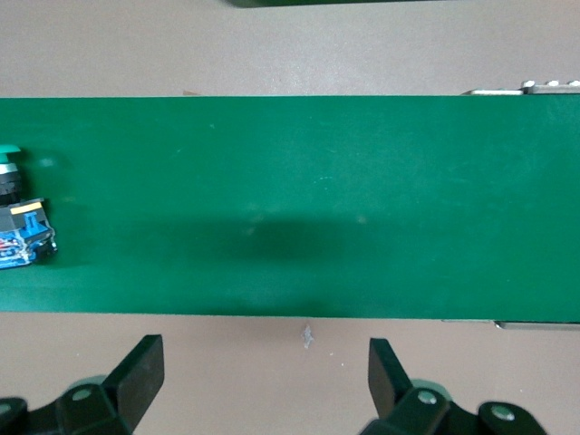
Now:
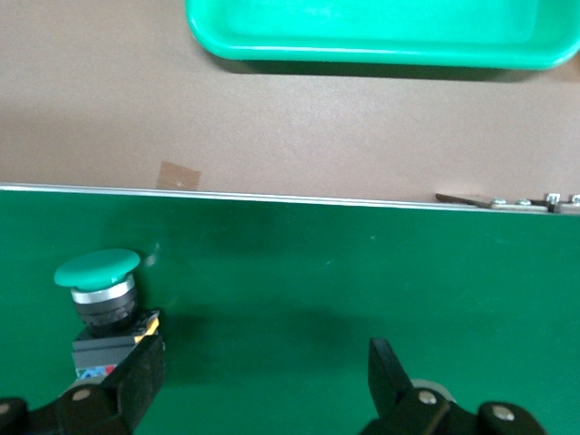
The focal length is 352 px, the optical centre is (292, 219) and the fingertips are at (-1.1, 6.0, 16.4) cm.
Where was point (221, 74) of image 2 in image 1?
[232, 10]
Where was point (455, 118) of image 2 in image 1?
[443, 34]
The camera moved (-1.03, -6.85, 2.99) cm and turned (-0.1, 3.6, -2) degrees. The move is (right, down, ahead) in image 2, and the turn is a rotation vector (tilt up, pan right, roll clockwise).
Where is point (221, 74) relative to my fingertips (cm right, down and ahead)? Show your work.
Same point in image 1: (232, 10)
Lens distortion: small
With the camera's turn undone = (232, 10) rotated by (0.1, -3.6, 2) degrees = (216, 4)
Disparity in y = 4 − 74 = -70 px
Pixels from centre = 4 − 219 = -215 px
Depth = (focal length × move down − pixels from centre × move ahead) ÷ disparity = (352 × (-6.85) − (-215) × 2.99) ÷ (-70) = (-2411.2 − (-642.85)) ÷ (-70) = -1768.35 ÷ (-70) = 25.3 cm
Right of the camera = (x − centre x) × depth ÷ focal length = (221 − 292) × 25.3 ÷ 352 = -5.1 cm
Down from the camera = (y − centre y) × depth ÷ focal length = (74 − 219) × 25.3 ÷ 352 = -10.4 cm
Offset = (right, down, depth) − fingertips = (-5.1, -10.4, 25.3) − (-1.1, 6.0, 16.4) = (-4.0, -16.4, 8.9) cm
Would closing now pinch that exact spot? no
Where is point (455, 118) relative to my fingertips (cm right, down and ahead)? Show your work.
Same point in image 1: (443, 34)
Lens distortion: small
With the camera's turn undone = (443, 34) rotated by (0.1, -3.6, 2) degrees = (424, 43)
Disparity in y = 43 − 118 = -75 px
Pixels from centre = 43 − 219 = -176 px
Depth = (focal length × move down − pixels from centre × move ahead) ÷ disparity = (352 × (-6.85) − (-176) × 2.99) ÷ (-75) = (-2411.2 − (-526.24)) ÷ (-75) = -1884.96 ÷ (-75) = 25.1 cm
Right of the camera = (x − centre x) × depth ÷ focal length = (455 − 292) × 25.1 ÷ 352 = 11.6 cm
Down from the camera = (y − centre y) × depth ÷ focal length = (118 − 219) × 25.1 ÷ 352 = -7.2 cm
Offset = (right, down, depth) − fingertips = (11.6, -7.2, 25.1) − (-1.1, 6.0, 16.4) = (12.7, -13.2, 8.7) cm
Would closing now pinch that exact spot? no
